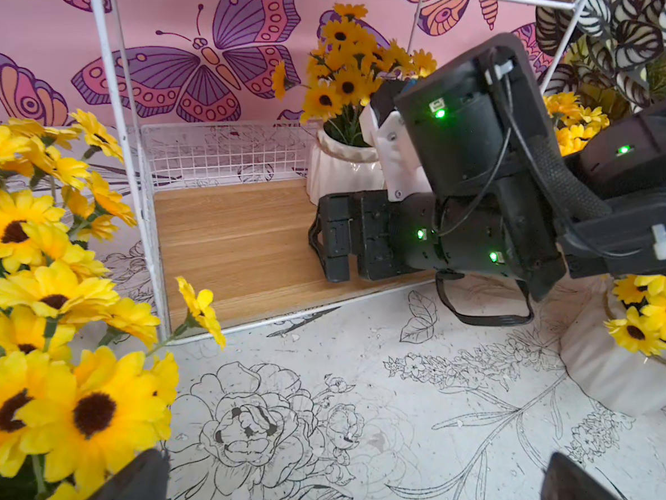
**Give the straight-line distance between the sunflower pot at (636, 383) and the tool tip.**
That's about 301 millimetres.

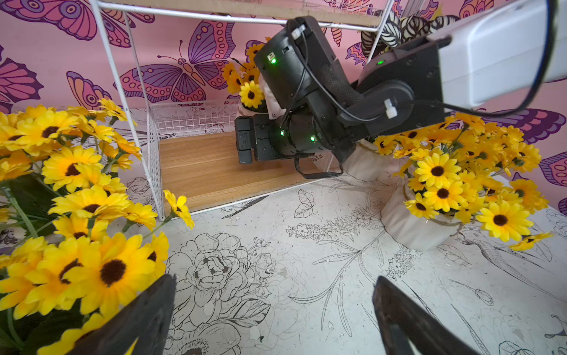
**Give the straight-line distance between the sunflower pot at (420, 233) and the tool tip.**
That's about 289 millimetres.

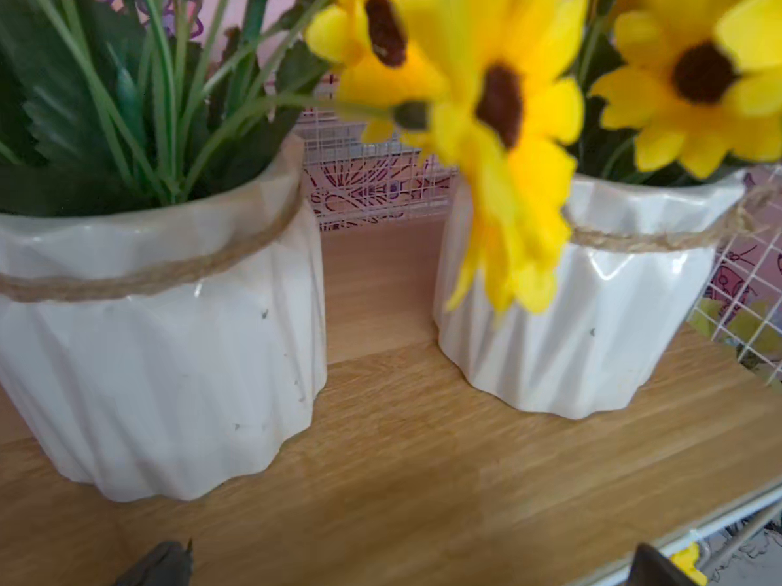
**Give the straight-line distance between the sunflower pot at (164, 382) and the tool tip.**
That's about 66 millimetres.

